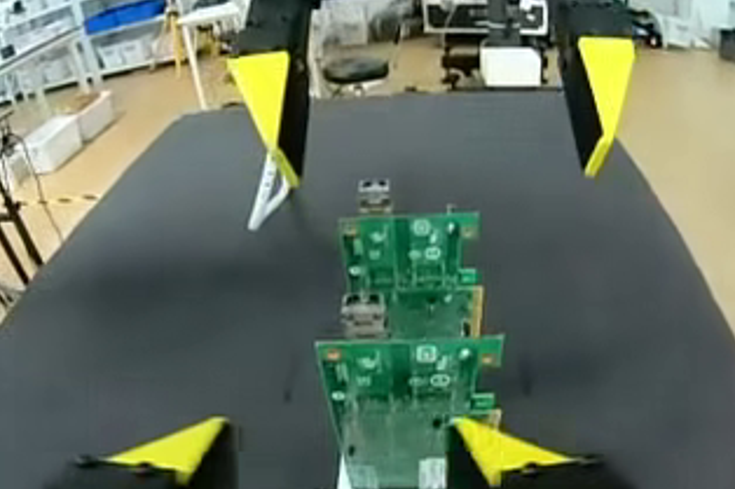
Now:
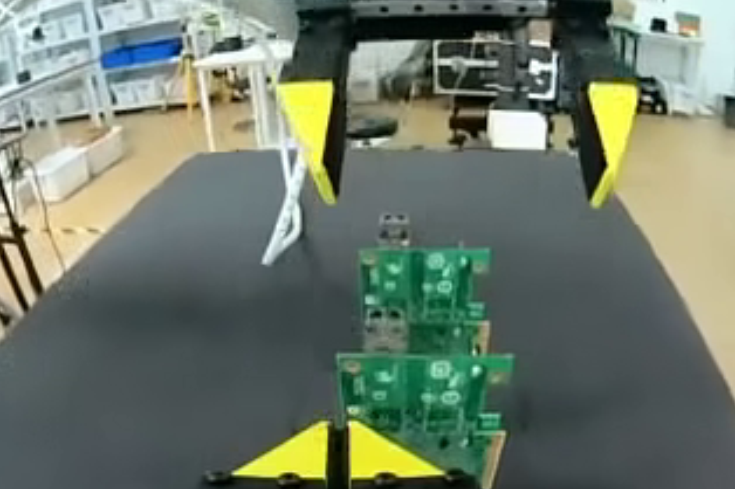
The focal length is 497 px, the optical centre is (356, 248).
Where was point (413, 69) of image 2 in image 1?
[400, 10]
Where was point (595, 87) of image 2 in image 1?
[586, 41]
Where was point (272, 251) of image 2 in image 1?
[257, 216]
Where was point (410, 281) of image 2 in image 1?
[396, 250]
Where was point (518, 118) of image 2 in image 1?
[511, 54]
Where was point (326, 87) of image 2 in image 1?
[281, 59]
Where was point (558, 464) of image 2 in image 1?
[561, 425]
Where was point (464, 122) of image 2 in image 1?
[457, 61]
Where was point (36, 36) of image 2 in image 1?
[16, 9]
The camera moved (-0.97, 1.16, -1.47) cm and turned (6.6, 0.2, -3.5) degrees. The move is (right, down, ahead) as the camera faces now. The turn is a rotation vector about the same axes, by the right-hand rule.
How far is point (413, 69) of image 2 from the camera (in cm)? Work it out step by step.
Same point in image 1: (400, 10)
Lens distortion: too large to triangulate
Depth by eye ≈ 393.7 cm
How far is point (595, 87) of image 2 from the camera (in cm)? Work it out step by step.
Same point in image 1: (586, 41)
Lens distortion: too large to triangulate
Depth by eye ≈ 14.6 cm
